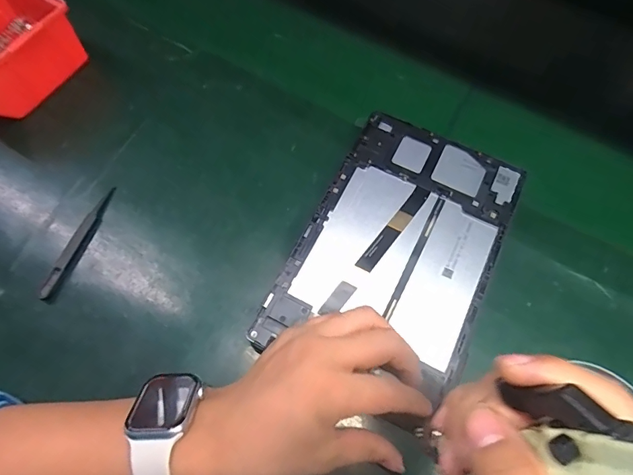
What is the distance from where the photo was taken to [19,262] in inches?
13.87

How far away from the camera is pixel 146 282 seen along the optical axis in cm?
35.1

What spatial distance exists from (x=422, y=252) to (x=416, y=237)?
0.01 meters

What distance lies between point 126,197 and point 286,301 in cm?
18.2

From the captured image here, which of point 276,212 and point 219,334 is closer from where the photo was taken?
point 219,334

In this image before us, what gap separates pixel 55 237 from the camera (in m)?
0.36

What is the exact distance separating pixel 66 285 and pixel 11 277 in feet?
0.15

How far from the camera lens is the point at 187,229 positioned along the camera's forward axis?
0.37 m

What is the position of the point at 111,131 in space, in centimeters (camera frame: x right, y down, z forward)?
(-20.1, -10.4, 41.0)

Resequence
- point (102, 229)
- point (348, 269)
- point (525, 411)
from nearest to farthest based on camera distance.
1. point (525, 411)
2. point (348, 269)
3. point (102, 229)

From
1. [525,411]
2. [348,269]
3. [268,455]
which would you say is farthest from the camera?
[348,269]

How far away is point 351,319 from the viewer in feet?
0.93

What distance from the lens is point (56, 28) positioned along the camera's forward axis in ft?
1.27

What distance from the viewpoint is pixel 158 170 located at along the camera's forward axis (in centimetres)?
39.0

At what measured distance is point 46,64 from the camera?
15.65 inches

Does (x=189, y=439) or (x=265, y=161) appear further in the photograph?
(x=265, y=161)

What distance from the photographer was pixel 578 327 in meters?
0.35

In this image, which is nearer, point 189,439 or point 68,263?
point 189,439

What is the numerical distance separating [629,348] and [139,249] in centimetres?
41.9

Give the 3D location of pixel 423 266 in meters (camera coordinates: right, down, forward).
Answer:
(0.087, 0.023, 0.339)

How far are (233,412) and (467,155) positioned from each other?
29.0cm

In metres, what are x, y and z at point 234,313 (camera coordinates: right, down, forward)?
(-0.068, 0.062, 0.345)

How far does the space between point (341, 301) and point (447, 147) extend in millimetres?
175
